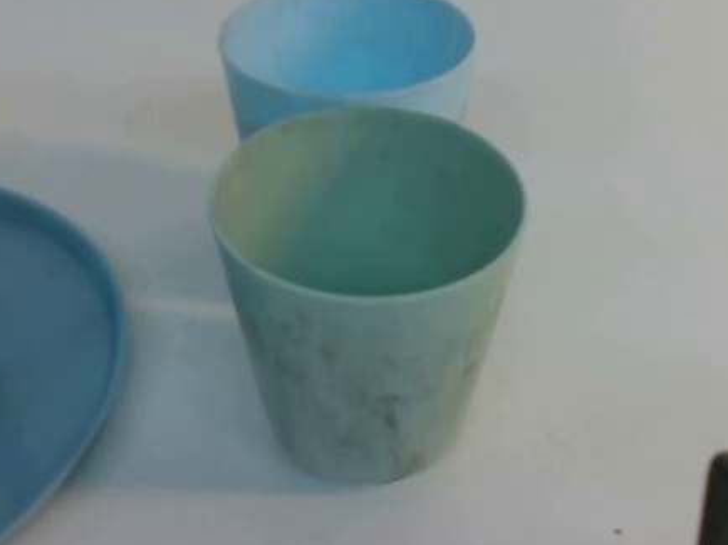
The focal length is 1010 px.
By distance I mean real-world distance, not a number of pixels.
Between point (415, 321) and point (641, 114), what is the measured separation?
238 mm

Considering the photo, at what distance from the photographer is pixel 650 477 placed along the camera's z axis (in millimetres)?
295

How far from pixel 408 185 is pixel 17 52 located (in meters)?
0.253

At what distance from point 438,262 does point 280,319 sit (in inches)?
2.83

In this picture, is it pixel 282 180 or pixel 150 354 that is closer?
pixel 282 180

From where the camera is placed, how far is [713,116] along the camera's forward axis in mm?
434

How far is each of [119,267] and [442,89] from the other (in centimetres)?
13.2

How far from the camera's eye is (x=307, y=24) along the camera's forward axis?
32.7 centimetres

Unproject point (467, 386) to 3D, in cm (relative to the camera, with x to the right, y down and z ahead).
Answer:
(2.8, 3.1, 27.7)

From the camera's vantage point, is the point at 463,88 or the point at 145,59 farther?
the point at 145,59

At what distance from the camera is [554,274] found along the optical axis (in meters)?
0.359

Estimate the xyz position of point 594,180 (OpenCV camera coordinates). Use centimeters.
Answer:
(9.1, -3.6, 40.0)

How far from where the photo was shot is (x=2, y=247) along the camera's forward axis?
1.181ft

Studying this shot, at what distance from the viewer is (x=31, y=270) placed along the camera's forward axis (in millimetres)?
350

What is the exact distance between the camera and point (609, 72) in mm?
459

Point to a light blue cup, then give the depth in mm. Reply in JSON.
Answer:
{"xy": [344, 49], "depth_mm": 332}

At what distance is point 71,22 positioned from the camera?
48.5 cm

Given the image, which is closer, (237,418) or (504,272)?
(504,272)

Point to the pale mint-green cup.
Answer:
(368, 290)
